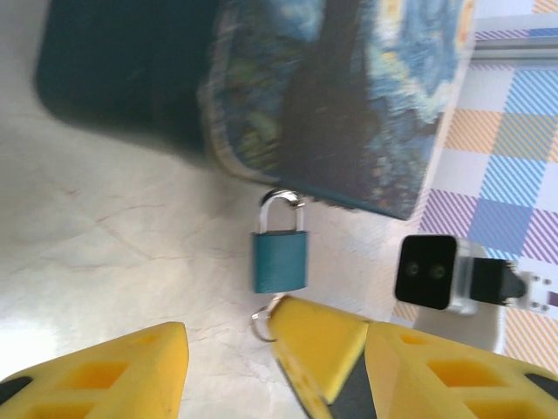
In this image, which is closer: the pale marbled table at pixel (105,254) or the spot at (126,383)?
When the pale marbled table at pixel (105,254) and the spot at (126,383) are compared by distance to the camera, the closer is the spot at (126,383).
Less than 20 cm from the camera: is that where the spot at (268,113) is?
yes
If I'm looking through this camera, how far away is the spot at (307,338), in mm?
Measured from the camera, the spot at (307,338) is 137 mm away.
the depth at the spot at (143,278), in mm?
The spot at (143,278) sits 144 mm from the camera.
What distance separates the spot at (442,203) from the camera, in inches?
Looking through the camera, the spot at (442,203) is about 26.5 in away.
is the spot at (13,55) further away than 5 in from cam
no
